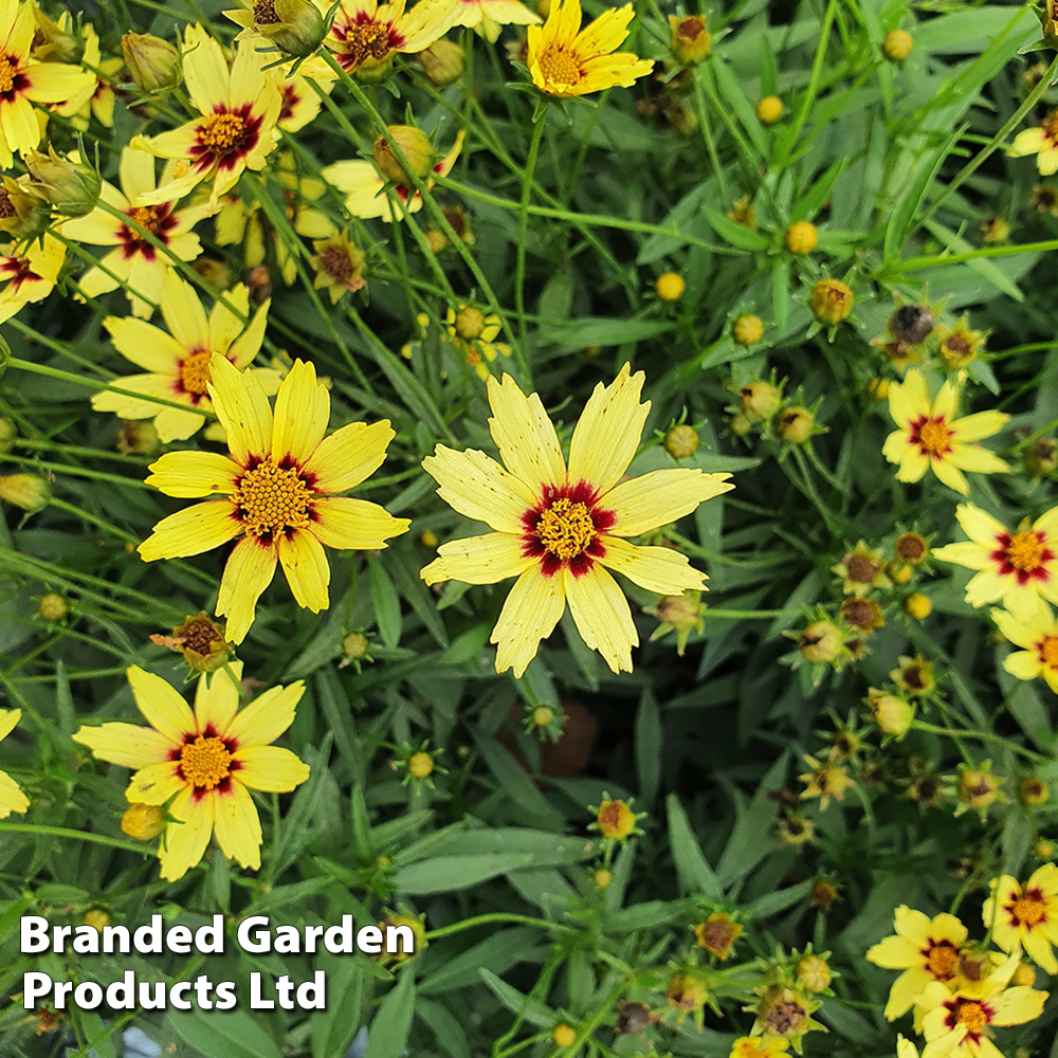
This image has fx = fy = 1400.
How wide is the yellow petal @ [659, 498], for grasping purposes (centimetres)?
0.9
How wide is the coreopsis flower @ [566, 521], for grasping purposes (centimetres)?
4.8
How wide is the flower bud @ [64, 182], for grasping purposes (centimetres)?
0.8
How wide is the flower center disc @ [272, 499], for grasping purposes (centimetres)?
1.2
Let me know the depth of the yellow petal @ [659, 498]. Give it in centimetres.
22.1
